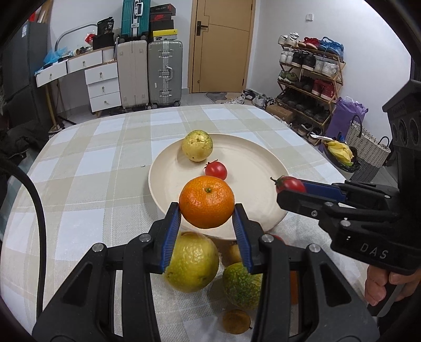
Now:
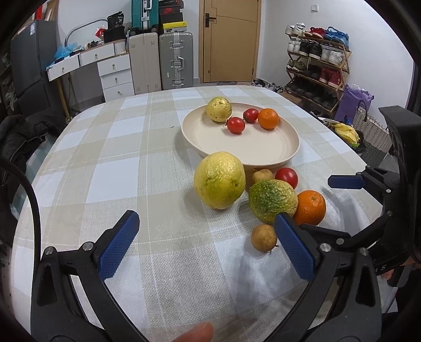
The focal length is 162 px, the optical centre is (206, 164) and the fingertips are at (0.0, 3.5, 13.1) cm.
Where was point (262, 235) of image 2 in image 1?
[232, 325]
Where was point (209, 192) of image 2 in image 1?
[172, 283]
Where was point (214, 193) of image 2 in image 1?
[178, 285]
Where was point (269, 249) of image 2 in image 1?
[240, 333]
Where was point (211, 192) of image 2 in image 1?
[175, 284]
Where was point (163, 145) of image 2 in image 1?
[131, 194]
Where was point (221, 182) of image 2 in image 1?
[185, 279]
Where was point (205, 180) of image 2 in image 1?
[167, 273]
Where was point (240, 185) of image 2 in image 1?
[209, 276]
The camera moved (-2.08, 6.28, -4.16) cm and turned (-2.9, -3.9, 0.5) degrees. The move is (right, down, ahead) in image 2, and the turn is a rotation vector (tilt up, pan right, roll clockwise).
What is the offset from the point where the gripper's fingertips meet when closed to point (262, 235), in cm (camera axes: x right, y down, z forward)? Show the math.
In image 1: (232, 325)
Lens distortion: too large to triangulate
Depth ≈ 12.6 cm
Right of the camera ≈ 4.9 cm
Down from the camera ≈ 6.2 cm
From the fingertips = (right, down, depth) - fingertips = (4.9, 6.2, 12.6) - (0.0, 3.5, 13.1) = (4.9, 2.7, -0.5) cm
Between the fingers? no
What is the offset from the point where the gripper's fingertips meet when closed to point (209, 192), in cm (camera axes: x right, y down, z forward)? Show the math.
In image 1: (172, 283)
Lens distortion: too large to triangulate
Depth ≈ 14.7 cm
Right of the camera = (x - centre x) · depth / focal length = (209 - 206) · 14.7 / 162 = 0.3 cm
Down from the camera = (y - centre y) · depth / focal length = (192 - 164) · 14.7 / 162 = 2.5 cm
From the fingertips = (right, down, depth) - fingertips = (0.3, 2.5, 14.7) - (0.0, 3.5, 13.1) = (0.3, -1.0, 1.6) cm
Between the fingers? no
